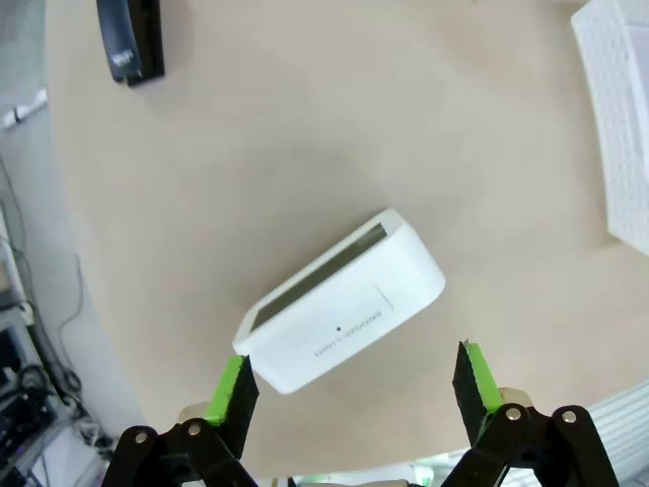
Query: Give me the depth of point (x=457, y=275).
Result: 280 mm
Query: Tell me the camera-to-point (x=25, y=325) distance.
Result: 1238 mm
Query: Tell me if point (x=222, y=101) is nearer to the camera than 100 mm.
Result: no
